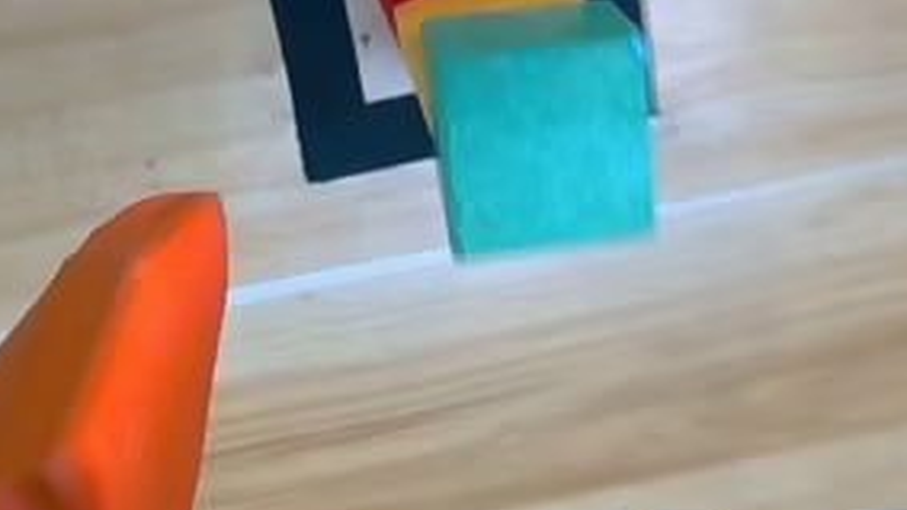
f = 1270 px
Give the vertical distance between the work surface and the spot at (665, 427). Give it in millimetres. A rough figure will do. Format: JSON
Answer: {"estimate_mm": 0}
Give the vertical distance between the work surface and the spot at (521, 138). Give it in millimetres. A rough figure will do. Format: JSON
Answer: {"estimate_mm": 120}
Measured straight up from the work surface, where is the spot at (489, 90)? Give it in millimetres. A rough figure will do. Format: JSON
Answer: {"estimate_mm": 120}
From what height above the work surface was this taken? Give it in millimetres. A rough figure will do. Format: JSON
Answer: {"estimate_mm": 346}
